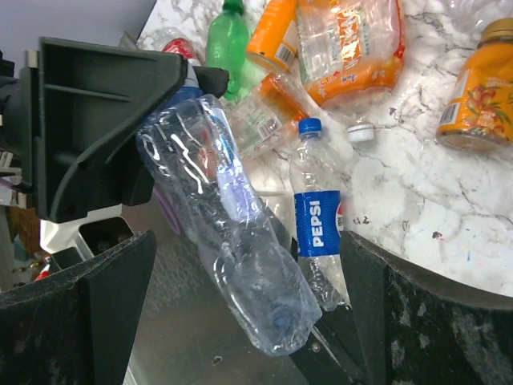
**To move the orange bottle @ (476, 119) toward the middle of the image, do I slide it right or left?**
Left.

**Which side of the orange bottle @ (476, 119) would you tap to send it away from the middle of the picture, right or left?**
Left.

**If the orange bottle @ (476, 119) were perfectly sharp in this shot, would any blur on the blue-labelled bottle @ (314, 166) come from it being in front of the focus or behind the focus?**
Behind the focus.

